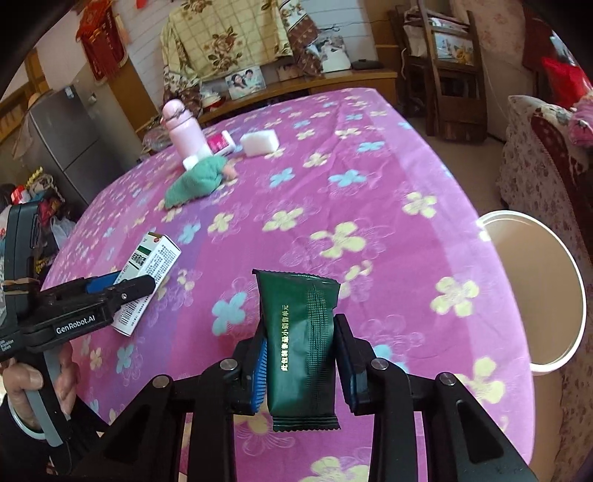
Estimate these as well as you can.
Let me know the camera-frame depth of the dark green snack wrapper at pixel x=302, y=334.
Roughly 100 mm from the viewpoint.

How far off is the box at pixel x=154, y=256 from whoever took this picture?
It's about 186 mm away.

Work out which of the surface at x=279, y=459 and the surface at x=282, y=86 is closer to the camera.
It looks like the surface at x=279, y=459 is nearer.

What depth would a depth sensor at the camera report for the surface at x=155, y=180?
511 mm, roughly.

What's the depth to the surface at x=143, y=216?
It's roughly 389 mm from the lens.

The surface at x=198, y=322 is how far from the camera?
Maybe 196 mm.

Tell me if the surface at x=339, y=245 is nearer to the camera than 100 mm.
nope

